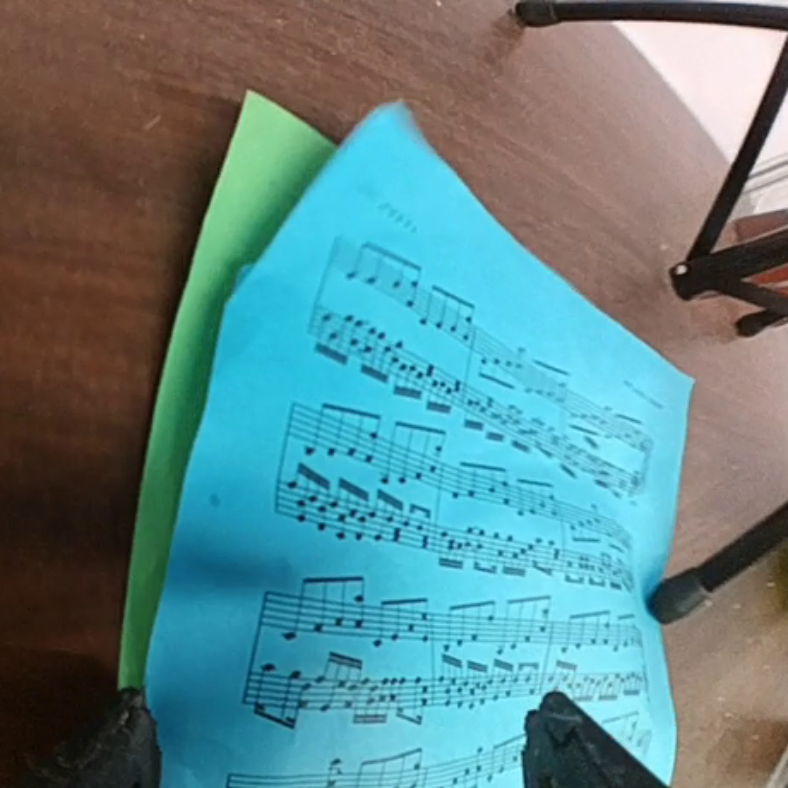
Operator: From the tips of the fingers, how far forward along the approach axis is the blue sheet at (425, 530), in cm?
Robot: around 5.4 cm
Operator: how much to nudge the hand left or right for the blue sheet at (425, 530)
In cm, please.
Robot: 2.1 cm right
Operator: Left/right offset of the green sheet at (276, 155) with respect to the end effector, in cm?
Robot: 1.7 cm left
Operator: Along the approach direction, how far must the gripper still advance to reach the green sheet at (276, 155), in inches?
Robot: around 3.5 in
